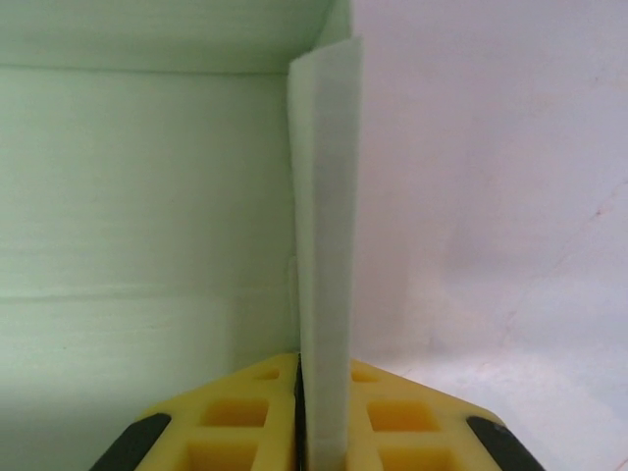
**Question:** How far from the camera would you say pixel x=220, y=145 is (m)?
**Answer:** 0.083

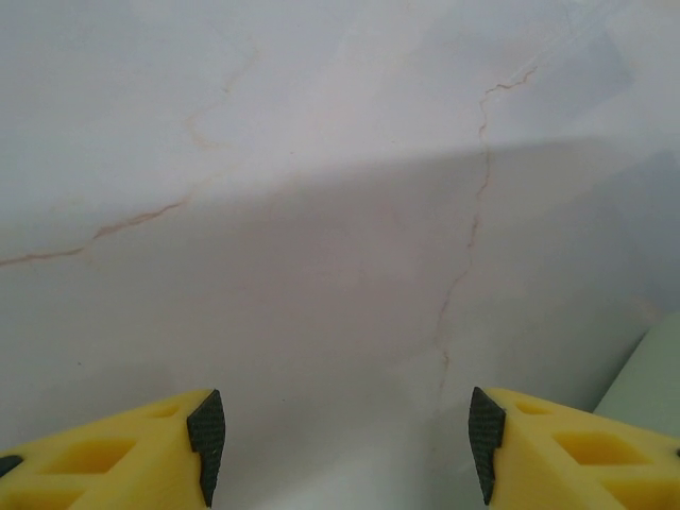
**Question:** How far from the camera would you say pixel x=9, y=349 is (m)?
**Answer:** 0.099

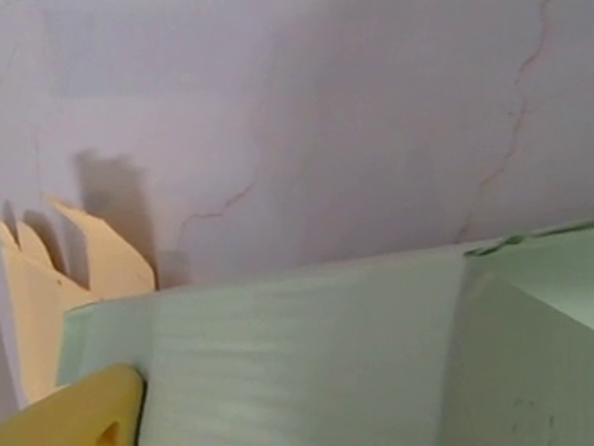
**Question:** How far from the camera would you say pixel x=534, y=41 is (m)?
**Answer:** 0.203

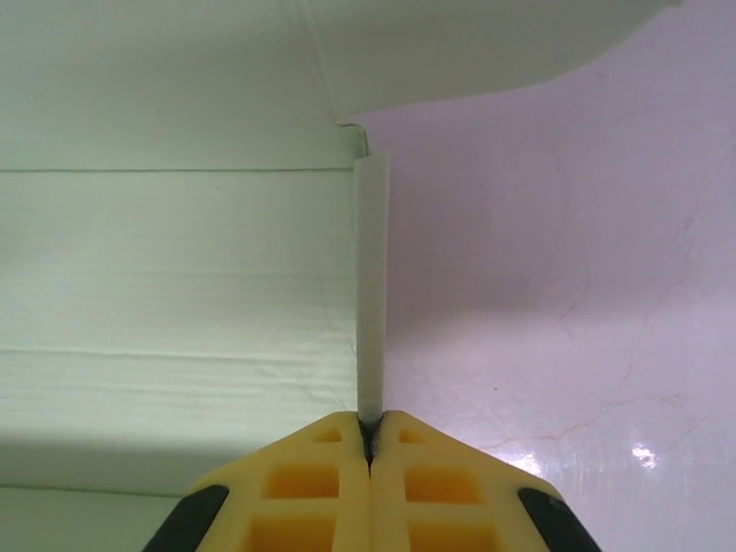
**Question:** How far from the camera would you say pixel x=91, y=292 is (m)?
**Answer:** 0.138

